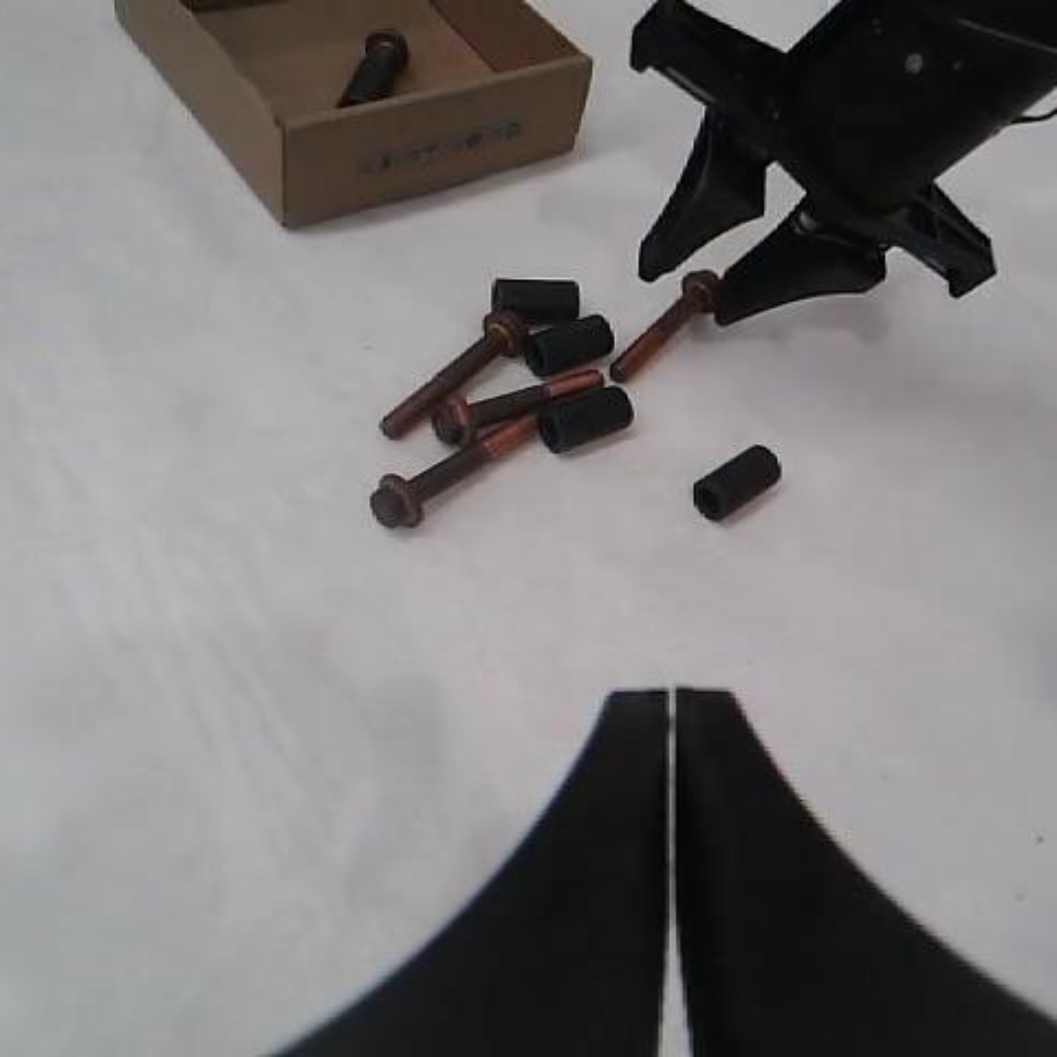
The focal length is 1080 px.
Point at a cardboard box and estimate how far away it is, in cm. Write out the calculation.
Pixel: (494, 86)
Edge pixels: (194, 113), (582, 113)
Apparent size = 582 - 194 = 388 px
Physical size ≈ 15.7 cm
Depth = focal length × physical size / apparent size = 1080 × 15.7 / 388 = 43.7 cm
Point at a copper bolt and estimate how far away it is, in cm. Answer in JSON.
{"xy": [461, 419], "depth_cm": 38.3}
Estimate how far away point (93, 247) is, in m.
0.398
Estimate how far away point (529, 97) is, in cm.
45.2
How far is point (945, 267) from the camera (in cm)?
38.1
